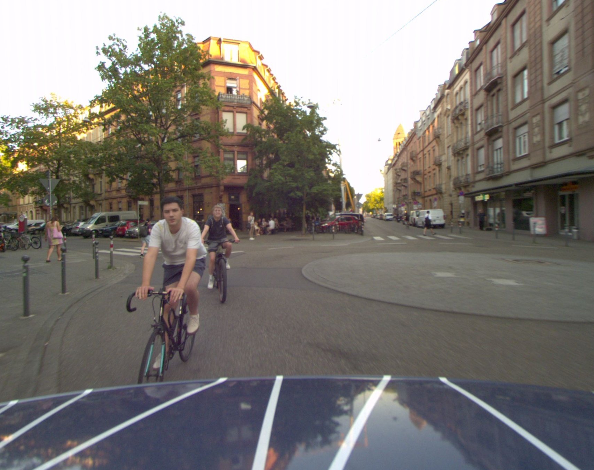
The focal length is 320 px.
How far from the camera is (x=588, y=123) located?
15.1m

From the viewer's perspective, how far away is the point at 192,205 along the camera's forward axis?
1206 inches

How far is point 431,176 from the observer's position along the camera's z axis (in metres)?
48.0

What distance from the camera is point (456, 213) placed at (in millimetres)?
35601

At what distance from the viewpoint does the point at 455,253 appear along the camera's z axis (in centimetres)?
1290

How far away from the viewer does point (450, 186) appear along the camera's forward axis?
125ft

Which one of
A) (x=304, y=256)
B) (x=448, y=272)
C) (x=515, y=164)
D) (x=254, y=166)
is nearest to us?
(x=448, y=272)

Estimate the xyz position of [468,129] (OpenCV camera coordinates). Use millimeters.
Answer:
(16641, -10383, 31555)

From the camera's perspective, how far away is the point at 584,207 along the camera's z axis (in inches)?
617

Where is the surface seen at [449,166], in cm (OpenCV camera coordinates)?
(1735, -788, 3704)

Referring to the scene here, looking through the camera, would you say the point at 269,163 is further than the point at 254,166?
No

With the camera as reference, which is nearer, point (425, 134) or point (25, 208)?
point (425, 134)

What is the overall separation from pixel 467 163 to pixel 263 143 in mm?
20233

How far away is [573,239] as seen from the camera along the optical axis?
16199 mm

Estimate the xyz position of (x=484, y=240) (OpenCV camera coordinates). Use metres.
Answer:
(10.57, 0.26, 18.77)

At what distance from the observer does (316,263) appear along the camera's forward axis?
421 inches

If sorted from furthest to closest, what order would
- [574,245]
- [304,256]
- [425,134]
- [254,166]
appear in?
[425,134] → [254,166] → [574,245] → [304,256]

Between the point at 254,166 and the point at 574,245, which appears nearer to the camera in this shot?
the point at 574,245

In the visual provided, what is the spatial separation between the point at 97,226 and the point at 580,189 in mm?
34403

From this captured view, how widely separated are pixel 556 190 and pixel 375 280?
17313mm

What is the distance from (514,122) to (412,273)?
20339 millimetres

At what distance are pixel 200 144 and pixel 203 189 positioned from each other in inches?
167

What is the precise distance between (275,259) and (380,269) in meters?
4.32
